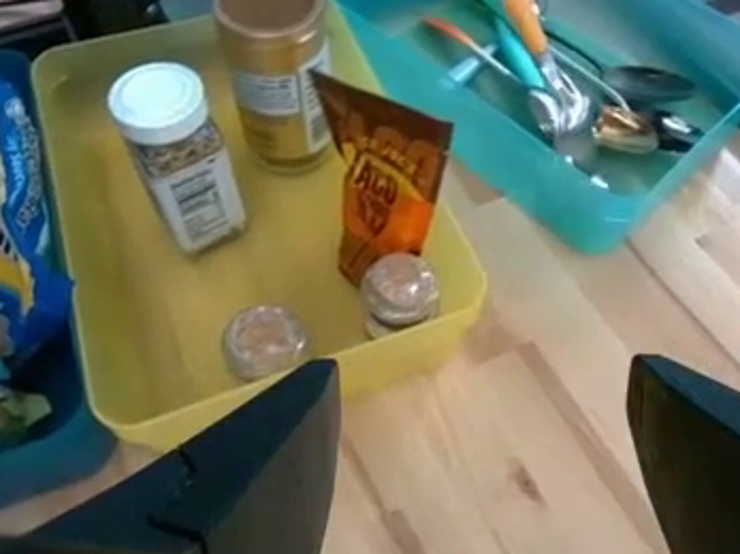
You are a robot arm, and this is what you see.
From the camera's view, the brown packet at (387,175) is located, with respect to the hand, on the left.
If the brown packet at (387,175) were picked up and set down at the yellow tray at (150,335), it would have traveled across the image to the left.
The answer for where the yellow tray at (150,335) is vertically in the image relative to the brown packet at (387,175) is down.
